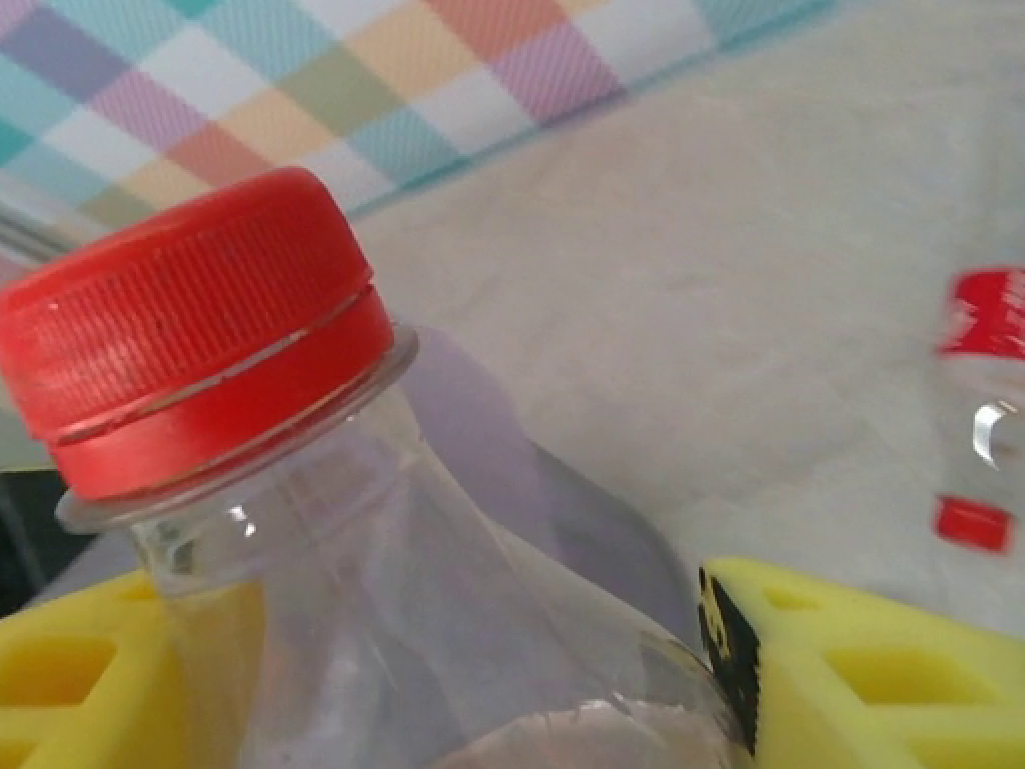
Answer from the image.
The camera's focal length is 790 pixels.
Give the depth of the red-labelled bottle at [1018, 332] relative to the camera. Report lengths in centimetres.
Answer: 35.6 cm
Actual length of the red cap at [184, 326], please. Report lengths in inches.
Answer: 1.3 in
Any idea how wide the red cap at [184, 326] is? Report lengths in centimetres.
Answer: 2.2 cm
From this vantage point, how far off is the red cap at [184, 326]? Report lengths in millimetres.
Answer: 65 mm
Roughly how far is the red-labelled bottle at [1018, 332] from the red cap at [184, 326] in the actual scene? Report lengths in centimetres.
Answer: 40.2 cm
